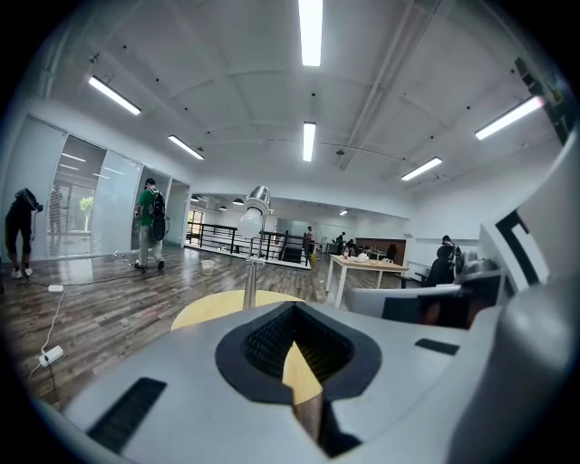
I'd like the distance from the camera to pixel column 323, row 230.
Answer: 5.52 meters
Which is nearer in depth, pixel column 237, row 169 or the lamp at column 250, row 221?
Answer: The lamp at column 250, row 221
What's the camera-distance offset of pixel column 370, row 187 beyond pixel column 411, row 162?
Answer: 1.49 meters
whats closer to the camera pixel column 322, row 234 or pixel column 241, row 193
Answer: Pixel column 241, row 193
Say the depth of pixel column 309, row 274.
Answer: 3.71 meters
